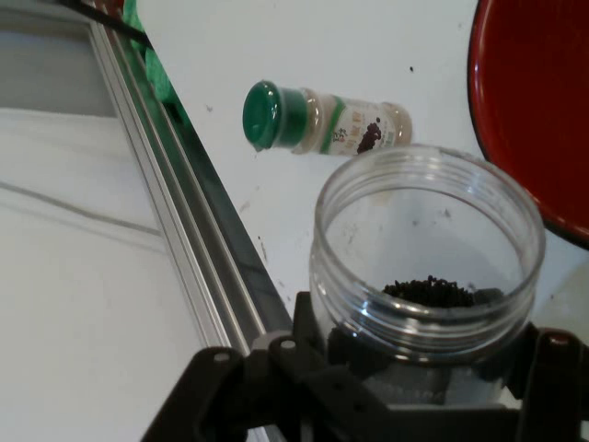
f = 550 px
Along the camera's viewing axis, the red bowl located at (543, 102) is 24.5 cm out.
Relative to the camera, the point at (541, 86) sits at a depth of 24.5 cm.
The point at (417, 373) is at a depth of 13.9 cm.
Along the camera's viewing axis, the point at (497, 39) is 23.9 cm out.
Comparing the point at (498, 136) and the point at (195, 45), the smaller distance from the camera belongs to the point at (498, 136).
Measured from the camera, the farther of the point at (86, 140) and the point at (159, 299) is the point at (86, 140).
The straight-line distance between the point at (417, 373) and the red bowl located at (543, 102) is 15.9 cm.
A straight line from the point at (541, 86) to the point at (195, 45) would be 46.4 cm long.
